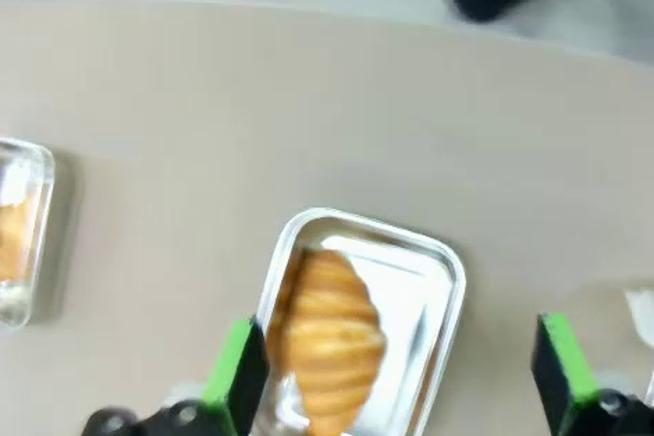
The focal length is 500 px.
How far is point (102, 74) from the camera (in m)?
0.467
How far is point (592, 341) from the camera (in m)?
0.339
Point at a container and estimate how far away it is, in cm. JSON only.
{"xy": [4, 276], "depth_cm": 42.5}
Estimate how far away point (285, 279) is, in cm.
34.7
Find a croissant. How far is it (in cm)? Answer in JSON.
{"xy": [334, 340], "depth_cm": 33.4}
